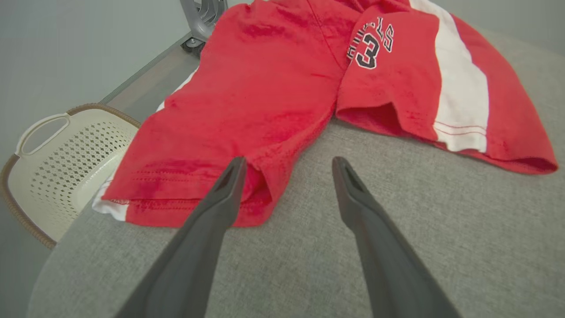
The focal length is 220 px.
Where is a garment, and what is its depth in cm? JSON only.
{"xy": [282, 97], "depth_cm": 16.9}
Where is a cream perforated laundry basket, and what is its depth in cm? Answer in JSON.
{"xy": [61, 163], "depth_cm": 47.5}
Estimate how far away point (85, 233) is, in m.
0.140
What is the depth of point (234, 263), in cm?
12.1
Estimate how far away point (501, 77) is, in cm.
15.6
